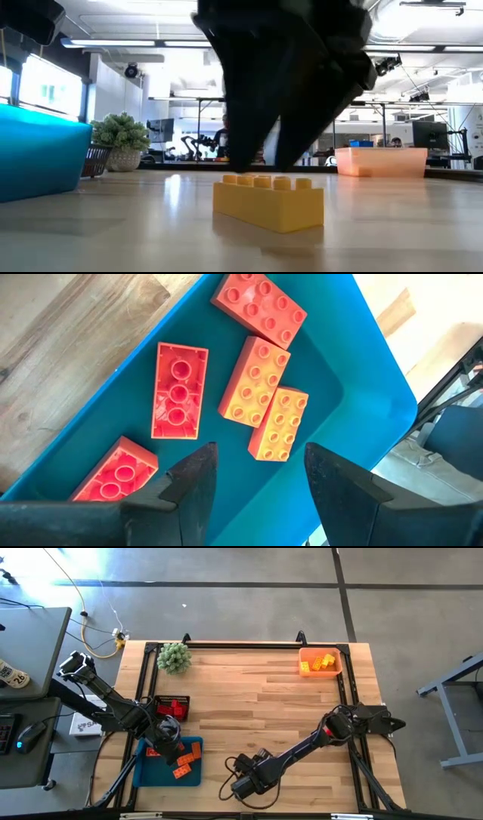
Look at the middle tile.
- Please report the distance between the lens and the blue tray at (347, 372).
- Maybe 22.4 centimeters.
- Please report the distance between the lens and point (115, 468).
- Maybe 16.9 centimeters.
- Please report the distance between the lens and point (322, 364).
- Maybe 22.6 centimeters.
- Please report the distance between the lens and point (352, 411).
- Maybe 23.8 centimeters.
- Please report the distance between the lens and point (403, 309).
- Maybe 23.9 centimeters.
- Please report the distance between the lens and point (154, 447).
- Maybe 19.6 centimeters.
